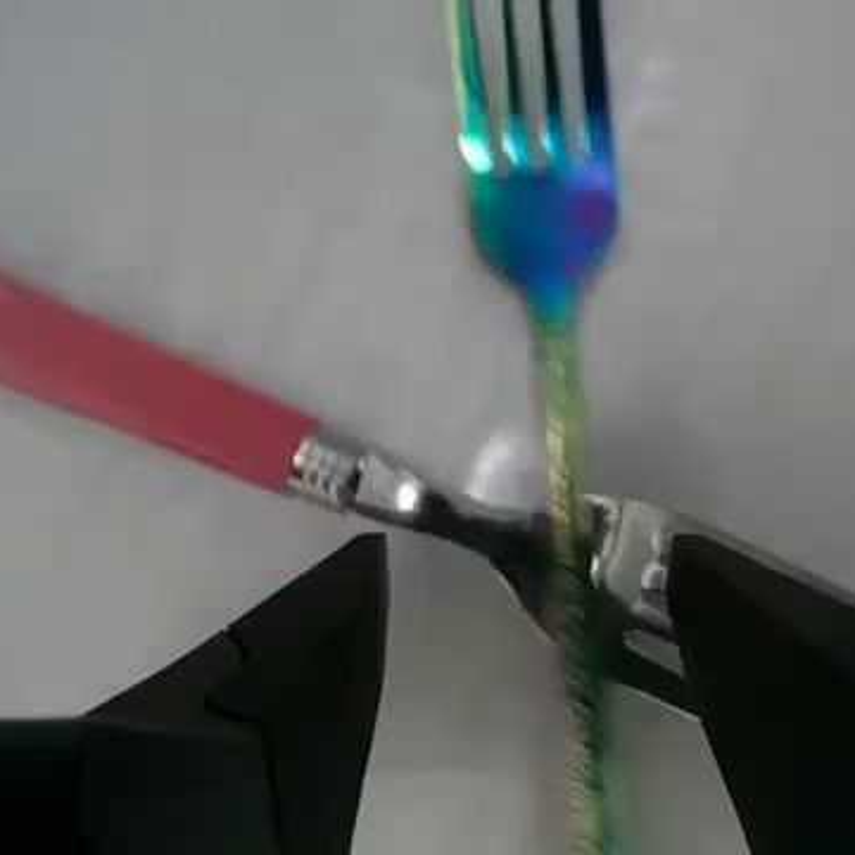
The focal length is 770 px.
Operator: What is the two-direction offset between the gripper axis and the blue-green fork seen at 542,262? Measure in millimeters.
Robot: 6 mm right and 36 mm up
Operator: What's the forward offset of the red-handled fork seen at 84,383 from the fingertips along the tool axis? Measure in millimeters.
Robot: roughly 28 mm
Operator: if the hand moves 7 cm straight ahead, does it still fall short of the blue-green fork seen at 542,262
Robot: no
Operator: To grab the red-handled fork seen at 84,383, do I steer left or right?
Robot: left
